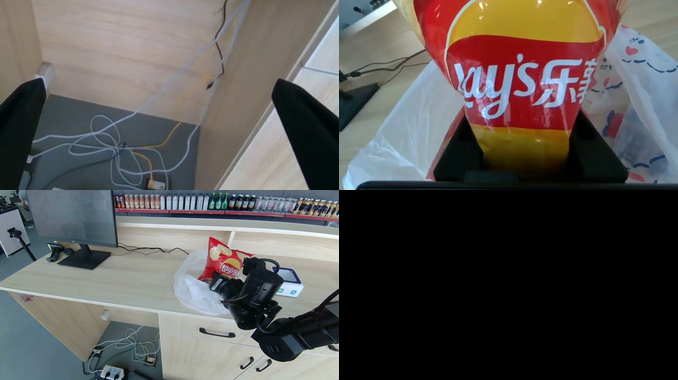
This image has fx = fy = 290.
Which object has the greater depth, the spot at pixel (324, 58) or the spot at pixel (110, 163)? The spot at pixel (110, 163) is further away.
How much distance separates the camera from the spot at pixel (92, 167)? Report lengths in m. I'd estimate 1.203 m.
what depth is the spot at pixel (74, 4) at
Report lengths in m. Its depth is about 1.014 m.
Of the two, the spot at pixel (286, 189) and the spot at pixel (141, 35), which one is farther back? It would be the spot at pixel (141, 35).
Could you estimate how far the spot at pixel (137, 150) is from the camera? Report lengths in m. The spot at pixel (137, 150) sits about 1.266 m away.
